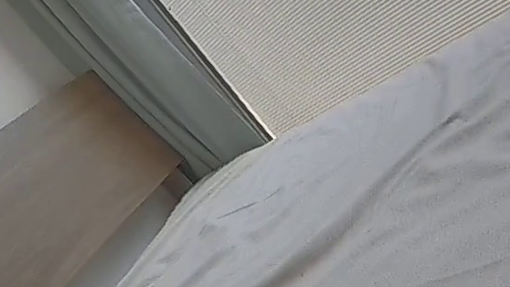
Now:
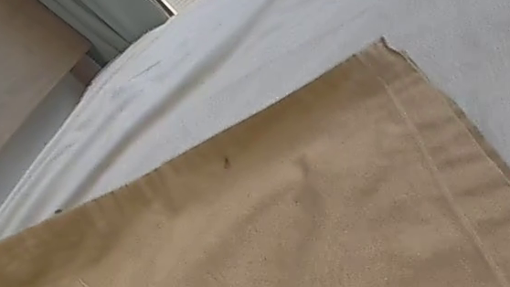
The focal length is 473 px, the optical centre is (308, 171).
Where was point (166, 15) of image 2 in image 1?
[262, 138]
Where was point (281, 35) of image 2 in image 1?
[395, 247]
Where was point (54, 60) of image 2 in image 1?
[145, 174]
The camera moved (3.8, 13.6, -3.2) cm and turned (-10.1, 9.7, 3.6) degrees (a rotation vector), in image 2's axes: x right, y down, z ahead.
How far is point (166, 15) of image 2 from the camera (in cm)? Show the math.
Match in image 1: (262, 138)
Lens distortion: too large to triangulate
Estimated depth ~ 125.8 cm
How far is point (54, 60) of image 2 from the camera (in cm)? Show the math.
Match in image 1: (145, 174)
Lens distortion: too large to triangulate
Estimated depth ~ 122.2 cm
